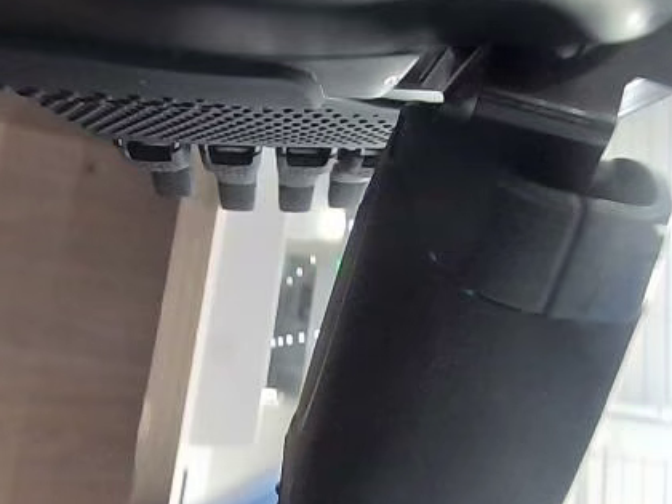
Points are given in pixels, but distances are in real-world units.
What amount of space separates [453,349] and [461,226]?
0.013m

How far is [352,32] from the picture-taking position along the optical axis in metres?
0.047

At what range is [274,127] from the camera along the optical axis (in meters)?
0.085

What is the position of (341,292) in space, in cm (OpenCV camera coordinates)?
(0.1, 0.5, 6.0)

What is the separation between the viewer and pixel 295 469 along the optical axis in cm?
6.1

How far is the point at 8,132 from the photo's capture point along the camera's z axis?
483 millimetres

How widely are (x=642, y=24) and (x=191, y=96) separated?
0.051 m

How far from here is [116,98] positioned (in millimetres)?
67

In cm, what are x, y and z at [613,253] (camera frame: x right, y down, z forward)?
(2.8, 0.0, 4.9)

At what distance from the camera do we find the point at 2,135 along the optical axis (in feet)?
1.576

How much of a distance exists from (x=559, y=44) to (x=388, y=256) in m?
0.027

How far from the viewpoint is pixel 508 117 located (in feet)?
0.160

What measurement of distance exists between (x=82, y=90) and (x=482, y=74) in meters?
0.049

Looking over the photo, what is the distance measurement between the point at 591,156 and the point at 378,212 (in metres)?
0.022

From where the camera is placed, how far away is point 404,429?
0.053 m

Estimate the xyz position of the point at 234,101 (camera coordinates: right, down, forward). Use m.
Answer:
(-0.014, -0.020, 0.063)

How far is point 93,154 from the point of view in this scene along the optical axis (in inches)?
19.60
